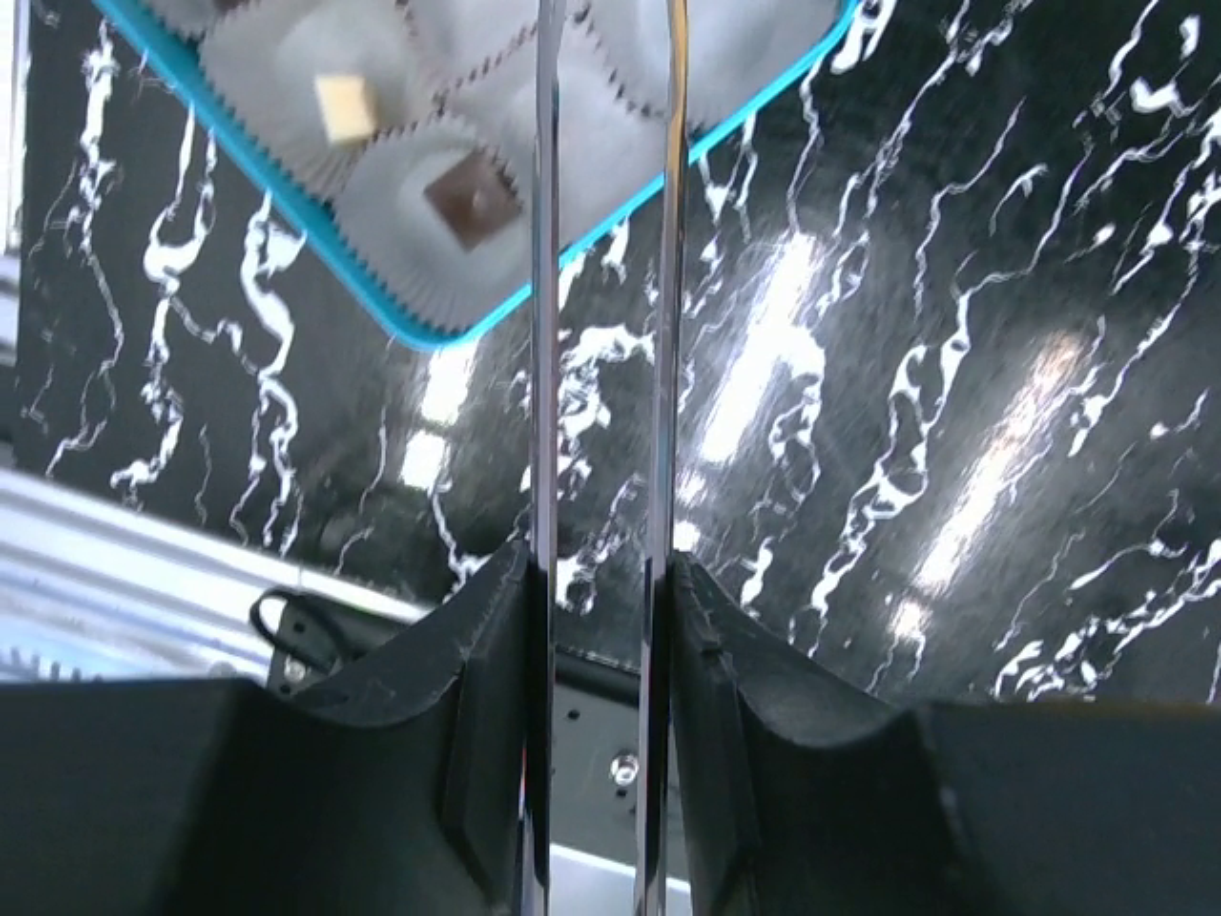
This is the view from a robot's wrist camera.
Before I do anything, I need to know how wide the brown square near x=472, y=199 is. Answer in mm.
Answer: 27 mm
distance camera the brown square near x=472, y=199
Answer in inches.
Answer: 10.6 in
